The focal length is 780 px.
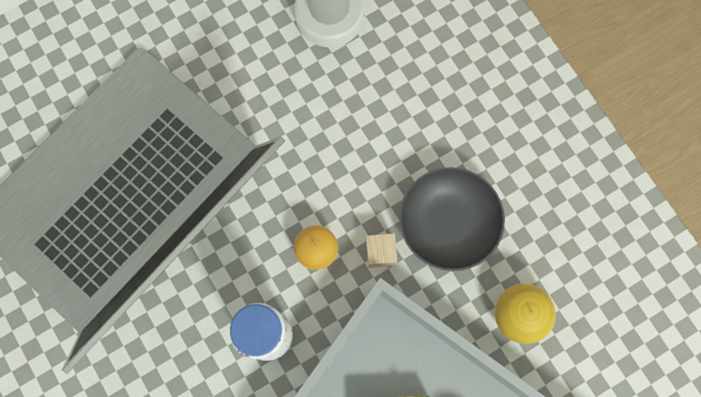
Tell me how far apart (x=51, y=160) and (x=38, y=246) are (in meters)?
0.124

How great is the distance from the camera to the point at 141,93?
44.12 inches

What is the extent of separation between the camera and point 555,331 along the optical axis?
105.4 cm

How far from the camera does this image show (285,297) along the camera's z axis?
3.501ft

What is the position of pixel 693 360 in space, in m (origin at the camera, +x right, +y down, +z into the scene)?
(0.463, 0.218, 1.045)

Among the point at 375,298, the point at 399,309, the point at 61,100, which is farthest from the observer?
the point at 61,100

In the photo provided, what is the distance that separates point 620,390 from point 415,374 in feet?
0.901

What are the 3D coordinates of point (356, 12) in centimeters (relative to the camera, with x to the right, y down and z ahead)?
(0.9, -26.8, 112.1)

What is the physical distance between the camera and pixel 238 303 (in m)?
1.066

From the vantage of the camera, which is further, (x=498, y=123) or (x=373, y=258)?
(x=498, y=123)

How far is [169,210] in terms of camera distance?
108.2cm

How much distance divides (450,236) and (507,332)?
0.514 feet

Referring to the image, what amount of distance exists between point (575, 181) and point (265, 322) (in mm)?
488

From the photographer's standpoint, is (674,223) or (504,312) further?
(674,223)

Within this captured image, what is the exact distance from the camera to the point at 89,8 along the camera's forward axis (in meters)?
1.163

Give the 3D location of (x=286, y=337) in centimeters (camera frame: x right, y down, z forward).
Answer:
(-8.0, 17.3, 96.5)

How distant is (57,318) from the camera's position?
3.488 feet

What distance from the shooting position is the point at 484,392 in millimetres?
1035

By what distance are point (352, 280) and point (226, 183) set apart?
22.2 centimetres

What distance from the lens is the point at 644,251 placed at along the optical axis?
1.078 meters

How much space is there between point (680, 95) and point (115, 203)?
1.424 meters

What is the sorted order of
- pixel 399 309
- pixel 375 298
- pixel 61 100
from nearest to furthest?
1. pixel 375 298
2. pixel 399 309
3. pixel 61 100
